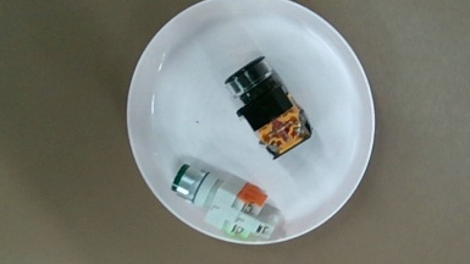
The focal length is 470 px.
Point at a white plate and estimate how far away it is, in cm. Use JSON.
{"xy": [182, 121], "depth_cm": 37.0}
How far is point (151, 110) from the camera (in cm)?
36.8
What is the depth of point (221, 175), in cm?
37.0
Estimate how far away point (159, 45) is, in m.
0.347
